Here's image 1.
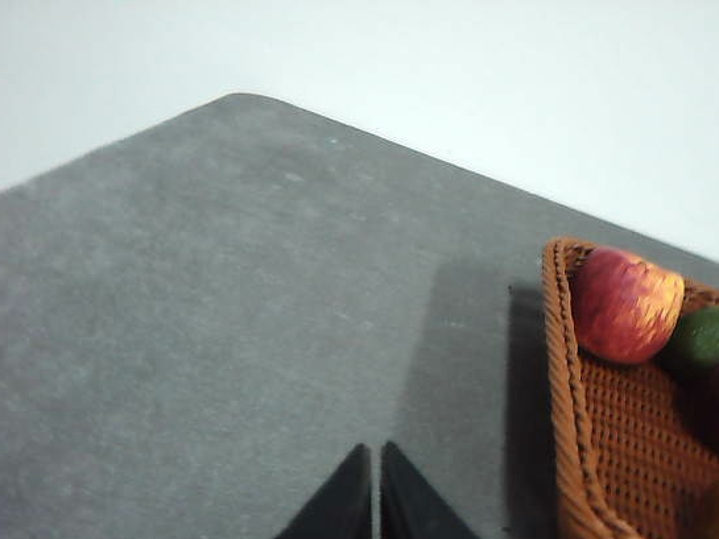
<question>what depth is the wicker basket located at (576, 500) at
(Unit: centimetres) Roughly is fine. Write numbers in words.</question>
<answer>Twenty-two centimetres.</answer>
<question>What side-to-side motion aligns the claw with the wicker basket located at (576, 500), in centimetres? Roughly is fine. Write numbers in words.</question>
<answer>Seven centimetres right.</answer>
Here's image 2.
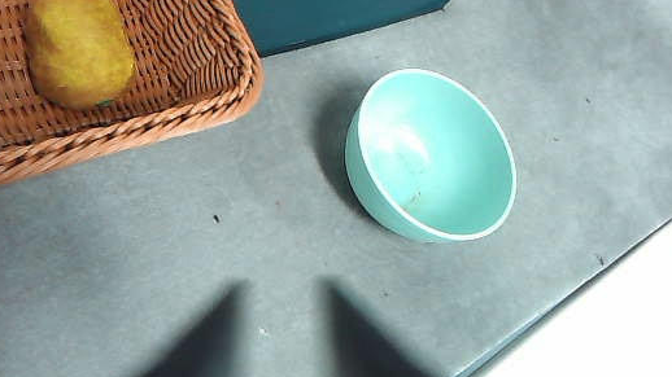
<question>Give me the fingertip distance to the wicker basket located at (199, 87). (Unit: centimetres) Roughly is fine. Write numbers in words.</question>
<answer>Twenty-five centimetres.</answer>
